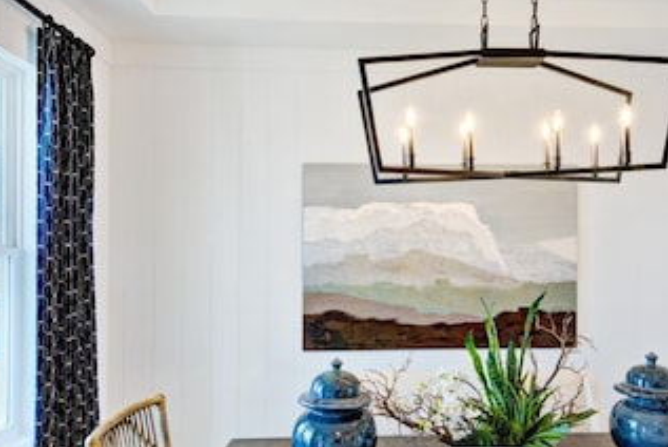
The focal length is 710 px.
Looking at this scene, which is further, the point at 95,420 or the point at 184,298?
the point at 184,298

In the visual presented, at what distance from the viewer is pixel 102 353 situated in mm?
3878

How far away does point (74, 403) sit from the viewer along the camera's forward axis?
3123 millimetres

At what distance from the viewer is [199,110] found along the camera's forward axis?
406 cm

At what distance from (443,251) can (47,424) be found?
210 cm

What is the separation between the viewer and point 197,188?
403cm

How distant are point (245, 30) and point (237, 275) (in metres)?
1.30

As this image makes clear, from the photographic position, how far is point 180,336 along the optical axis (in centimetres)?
399

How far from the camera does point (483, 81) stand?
400cm

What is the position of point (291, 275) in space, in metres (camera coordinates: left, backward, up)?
(0.22, -3.97, -0.29)

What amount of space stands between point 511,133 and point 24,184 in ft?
8.12

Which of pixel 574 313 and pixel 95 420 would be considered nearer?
pixel 95 420

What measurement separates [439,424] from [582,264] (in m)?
2.31

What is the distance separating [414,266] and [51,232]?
6.01ft

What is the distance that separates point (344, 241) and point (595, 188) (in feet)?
4.73

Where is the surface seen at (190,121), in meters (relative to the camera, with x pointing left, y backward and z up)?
(0.77, -4.06, 0.56)

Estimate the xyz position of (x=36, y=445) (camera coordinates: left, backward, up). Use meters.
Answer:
(1.17, -2.92, -0.89)

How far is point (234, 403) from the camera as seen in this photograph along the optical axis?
13.0ft

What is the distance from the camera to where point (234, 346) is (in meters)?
3.97

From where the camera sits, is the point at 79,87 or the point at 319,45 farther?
the point at 319,45

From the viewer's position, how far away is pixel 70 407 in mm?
3096
